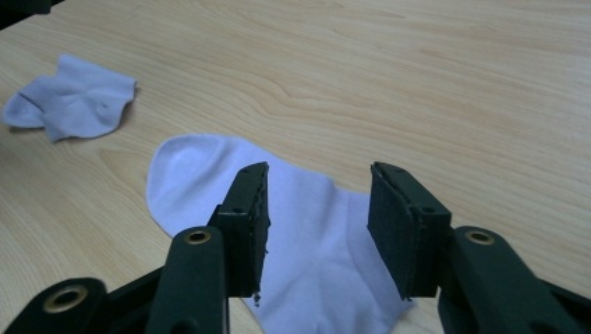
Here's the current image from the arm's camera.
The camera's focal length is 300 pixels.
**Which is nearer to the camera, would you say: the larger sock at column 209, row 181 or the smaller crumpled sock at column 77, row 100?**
The larger sock.

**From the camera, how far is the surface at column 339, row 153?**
20.7 centimeters.

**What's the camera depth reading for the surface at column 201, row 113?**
25.2 centimeters.

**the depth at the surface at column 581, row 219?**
15.9 centimeters.

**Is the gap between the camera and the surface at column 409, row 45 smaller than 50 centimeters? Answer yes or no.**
Yes.

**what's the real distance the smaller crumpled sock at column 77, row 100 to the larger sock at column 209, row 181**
16.3 centimeters.

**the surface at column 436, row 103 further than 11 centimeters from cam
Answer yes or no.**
Yes.

